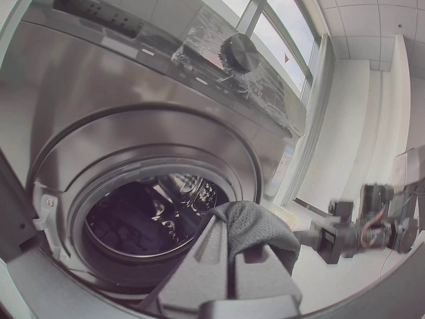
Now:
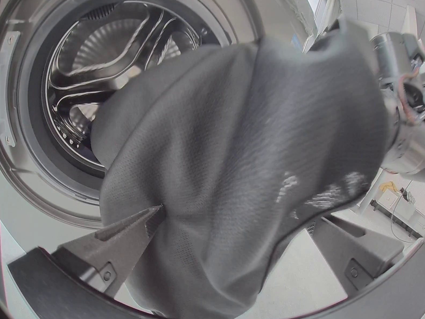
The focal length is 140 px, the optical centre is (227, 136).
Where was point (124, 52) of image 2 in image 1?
hidden
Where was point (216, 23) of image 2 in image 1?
[219, 177]
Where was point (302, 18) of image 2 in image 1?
[294, 129]
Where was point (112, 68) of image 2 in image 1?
hidden
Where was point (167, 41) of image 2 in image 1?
hidden
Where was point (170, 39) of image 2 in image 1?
hidden
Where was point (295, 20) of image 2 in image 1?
[287, 134]
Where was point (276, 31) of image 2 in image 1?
[270, 155]
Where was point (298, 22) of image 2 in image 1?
[290, 133]
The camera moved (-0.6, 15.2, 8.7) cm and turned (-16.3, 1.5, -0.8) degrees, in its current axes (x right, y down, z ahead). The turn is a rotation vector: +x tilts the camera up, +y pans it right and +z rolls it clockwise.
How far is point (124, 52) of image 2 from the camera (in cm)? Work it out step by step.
Match in image 1: hidden, so can't triangulate
Estimated depth ≈ 29.1 cm
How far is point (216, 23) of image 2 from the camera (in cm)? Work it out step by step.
Match in image 1: (219, 177)
Lens distortion: too large to triangulate
Estimated depth ≈ 15.5 cm
